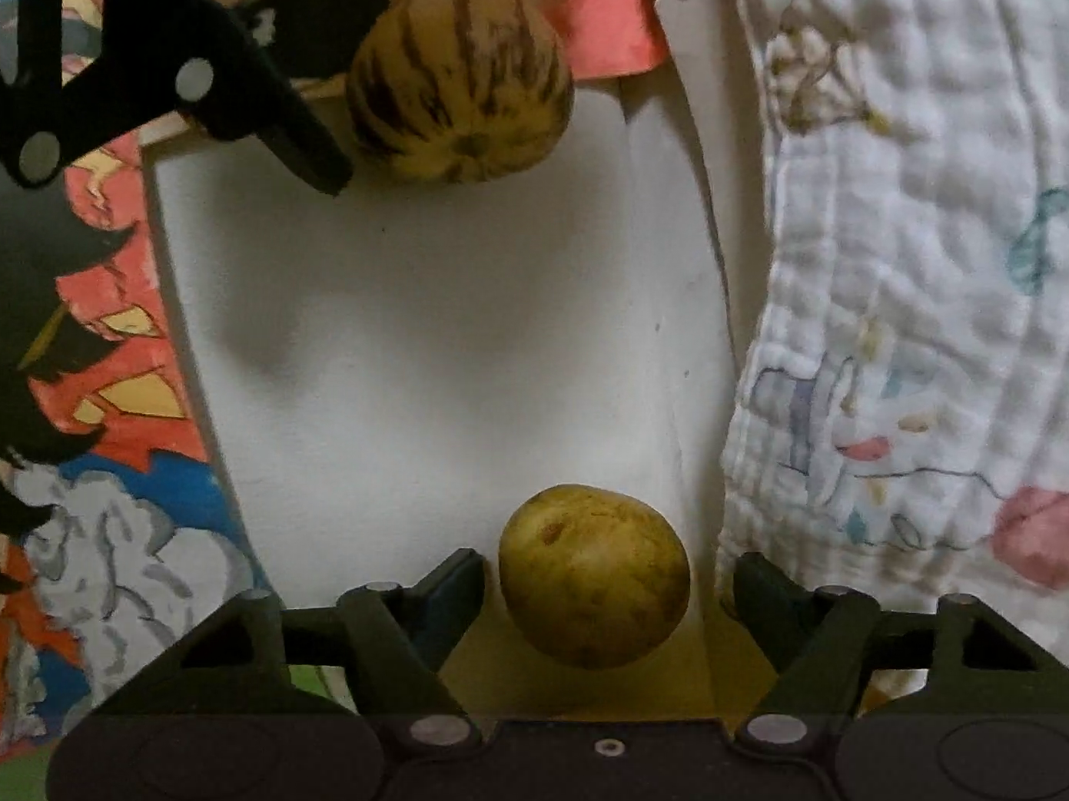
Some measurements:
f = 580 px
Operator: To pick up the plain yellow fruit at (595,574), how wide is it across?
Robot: Approximately 5.1 cm.
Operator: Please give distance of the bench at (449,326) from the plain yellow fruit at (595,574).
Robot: Approximately 7.5 cm.
